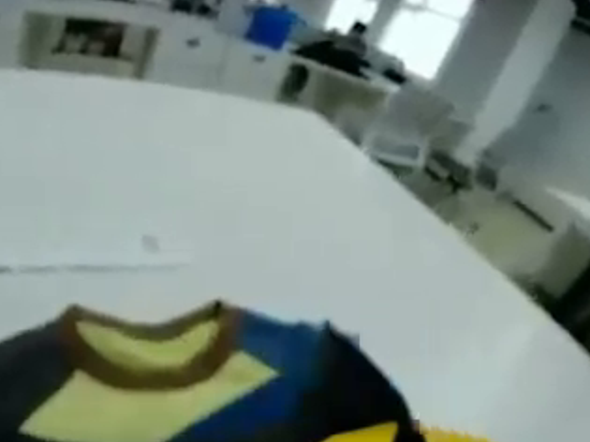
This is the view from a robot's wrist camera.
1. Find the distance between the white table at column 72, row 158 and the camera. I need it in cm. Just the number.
43
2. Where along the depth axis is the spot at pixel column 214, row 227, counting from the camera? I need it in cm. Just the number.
40
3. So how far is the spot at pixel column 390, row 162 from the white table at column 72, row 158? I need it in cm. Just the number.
208
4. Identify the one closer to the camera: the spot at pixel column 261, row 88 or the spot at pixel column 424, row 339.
spot at pixel column 424, row 339
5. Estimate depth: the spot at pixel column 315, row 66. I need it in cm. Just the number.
235
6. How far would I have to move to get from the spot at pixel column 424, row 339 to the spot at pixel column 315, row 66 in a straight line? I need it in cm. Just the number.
227
